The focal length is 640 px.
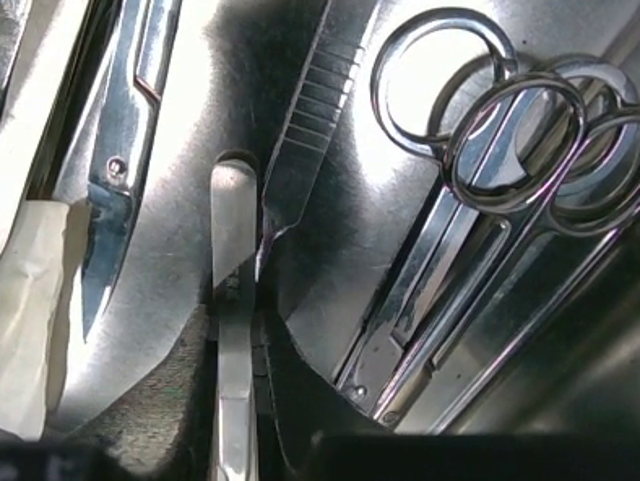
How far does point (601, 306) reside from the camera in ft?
0.50

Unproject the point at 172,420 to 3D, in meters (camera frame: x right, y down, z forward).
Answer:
(-0.019, 0.024, 0.082)

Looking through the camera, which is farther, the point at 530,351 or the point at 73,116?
the point at 530,351

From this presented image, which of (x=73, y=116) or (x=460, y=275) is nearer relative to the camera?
(x=73, y=116)

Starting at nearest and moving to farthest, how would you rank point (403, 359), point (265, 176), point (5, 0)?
1. point (5, 0)
2. point (265, 176)
3. point (403, 359)

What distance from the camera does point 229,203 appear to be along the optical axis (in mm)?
131

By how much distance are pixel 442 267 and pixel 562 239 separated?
26 mm

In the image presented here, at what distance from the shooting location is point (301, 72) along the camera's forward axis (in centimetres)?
12.5

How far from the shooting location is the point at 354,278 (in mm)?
148

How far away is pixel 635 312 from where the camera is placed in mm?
147

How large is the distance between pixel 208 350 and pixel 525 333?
0.08m

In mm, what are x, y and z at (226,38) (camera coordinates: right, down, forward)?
(-18, -39, 121)

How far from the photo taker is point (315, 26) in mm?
121

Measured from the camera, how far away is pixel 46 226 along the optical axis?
134 millimetres

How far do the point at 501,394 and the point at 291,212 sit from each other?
2.83 inches

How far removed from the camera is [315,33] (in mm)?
121

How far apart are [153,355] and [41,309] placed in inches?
1.15

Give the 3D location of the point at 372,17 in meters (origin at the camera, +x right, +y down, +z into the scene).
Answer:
(0.010, -0.042, 0.121)

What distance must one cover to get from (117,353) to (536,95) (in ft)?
0.36

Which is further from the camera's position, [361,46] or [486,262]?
[486,262]

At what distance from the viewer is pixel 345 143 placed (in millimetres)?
132

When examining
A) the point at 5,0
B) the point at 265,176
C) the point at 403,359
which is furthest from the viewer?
the point at 403,359

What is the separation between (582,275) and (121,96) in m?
0.11
